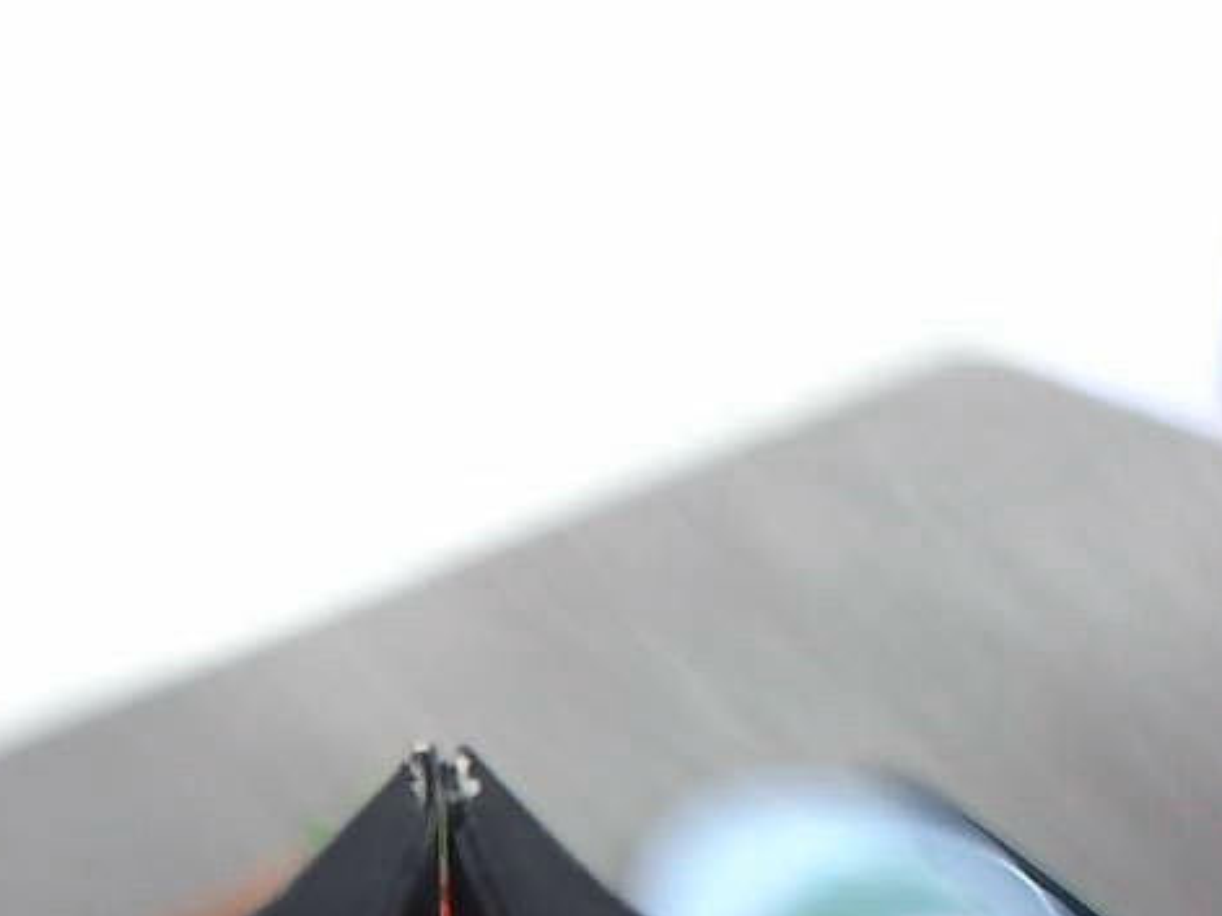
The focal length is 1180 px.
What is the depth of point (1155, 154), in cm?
108.3
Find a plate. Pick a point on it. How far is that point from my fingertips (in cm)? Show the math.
Where the fingertips would meet: pixel (451, 832), depth ≈ 12.3 cm
Plate: pixel (839, 899), depth ≈ 61.0 cm
Forward = object depth - fingertip depth = 61.0 - 12.3 = 48.7 cm
Right of the fingertips ≈ 20.3 cm
Down from the fingertips ≈ 15.1 cm
Total distance = sqrt(forward^2 + right^2 + down^2) = sqrt(48.7^2 + 20.3^2 + 15.1^2) = 54.9 cm
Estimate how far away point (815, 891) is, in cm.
61.6
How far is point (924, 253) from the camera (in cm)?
106.8
